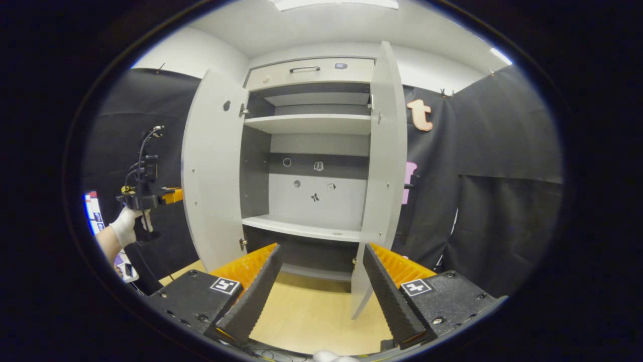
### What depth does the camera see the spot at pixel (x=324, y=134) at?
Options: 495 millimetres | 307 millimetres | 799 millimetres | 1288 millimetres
799 millimetres

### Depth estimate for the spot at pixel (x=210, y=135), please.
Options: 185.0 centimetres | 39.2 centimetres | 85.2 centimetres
39.2 centimetres

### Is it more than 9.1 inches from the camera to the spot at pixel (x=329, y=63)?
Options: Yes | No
Yes

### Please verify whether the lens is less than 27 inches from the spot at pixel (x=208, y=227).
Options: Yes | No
Yes

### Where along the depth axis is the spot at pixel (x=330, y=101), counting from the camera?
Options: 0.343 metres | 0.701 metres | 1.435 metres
0.701 metres

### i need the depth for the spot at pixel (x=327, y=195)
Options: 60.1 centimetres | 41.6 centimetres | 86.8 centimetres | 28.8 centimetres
86.8 centimetres

